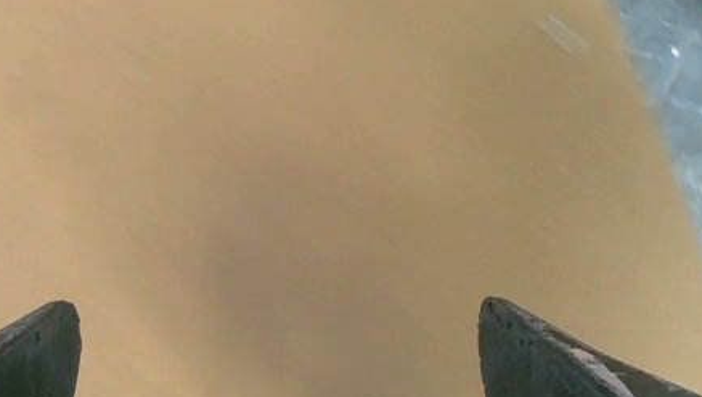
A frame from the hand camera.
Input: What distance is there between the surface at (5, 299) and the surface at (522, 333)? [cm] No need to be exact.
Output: approx. 21 cm
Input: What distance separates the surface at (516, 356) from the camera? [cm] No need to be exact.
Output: approx. 13 cm
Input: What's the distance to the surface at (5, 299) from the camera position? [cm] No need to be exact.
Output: approx. 26 cm
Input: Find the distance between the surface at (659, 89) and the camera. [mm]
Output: approx. 390 mm
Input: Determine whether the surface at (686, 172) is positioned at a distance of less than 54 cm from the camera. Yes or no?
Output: yes
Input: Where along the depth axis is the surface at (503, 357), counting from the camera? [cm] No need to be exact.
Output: approx. 13 cm
